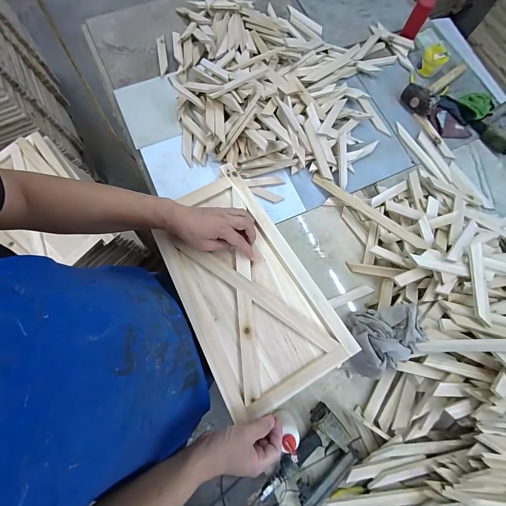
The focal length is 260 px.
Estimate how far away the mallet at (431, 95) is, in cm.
86.9
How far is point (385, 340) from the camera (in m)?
0.574
